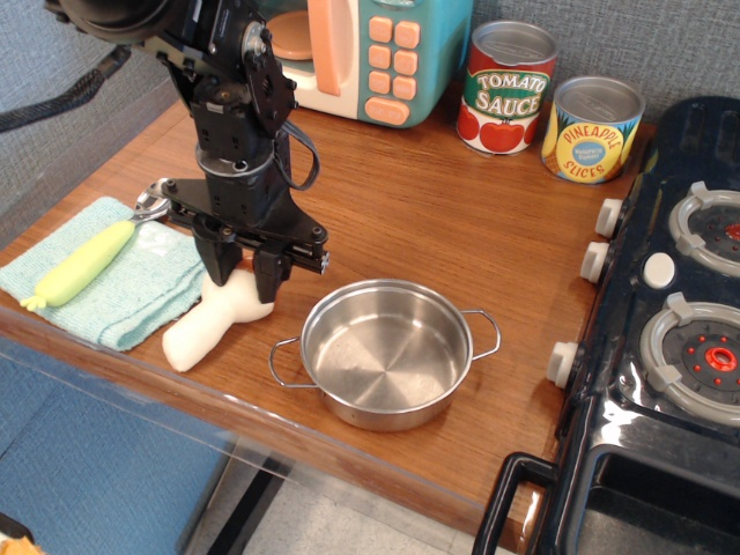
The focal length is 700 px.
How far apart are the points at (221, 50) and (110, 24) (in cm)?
5.8
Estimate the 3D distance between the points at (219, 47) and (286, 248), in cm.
14.1
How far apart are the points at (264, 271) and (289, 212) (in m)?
0.038
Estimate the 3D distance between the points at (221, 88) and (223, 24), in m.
0.060
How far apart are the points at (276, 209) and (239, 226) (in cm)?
2.3
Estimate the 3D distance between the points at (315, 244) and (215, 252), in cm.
6.8
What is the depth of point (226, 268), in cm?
43.4
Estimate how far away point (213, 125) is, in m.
0.340
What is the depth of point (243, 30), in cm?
29.4
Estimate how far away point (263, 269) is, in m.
0.404
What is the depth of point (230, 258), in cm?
43.6
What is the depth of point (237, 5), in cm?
28.4
